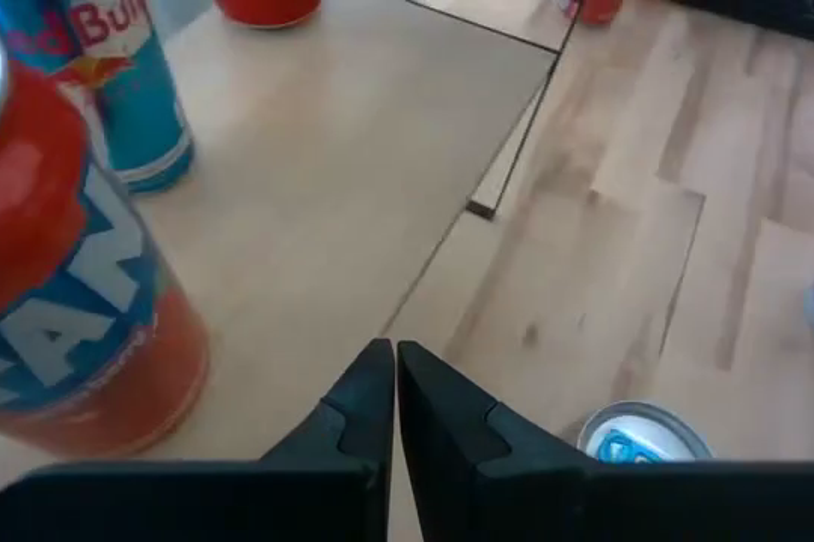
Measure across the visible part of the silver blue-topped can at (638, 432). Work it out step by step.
Actual size ≈ 4.4 cm
Edges: (579, 432), (695, 432)
Apparent size = 695 - 579 = 116 px
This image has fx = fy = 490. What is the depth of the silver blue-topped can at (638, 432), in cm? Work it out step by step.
Depth = focal length * actual size / apparent size = 490 * 4.4 / 116 = 18.6 cm
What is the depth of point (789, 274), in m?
0.37
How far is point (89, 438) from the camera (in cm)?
13.3
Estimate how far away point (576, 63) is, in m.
0.49
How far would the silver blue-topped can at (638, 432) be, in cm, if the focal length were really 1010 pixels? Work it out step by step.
Depth = focal length * actual size / apparent size = 1010 * 4.4 / 116 = 38.3 cm
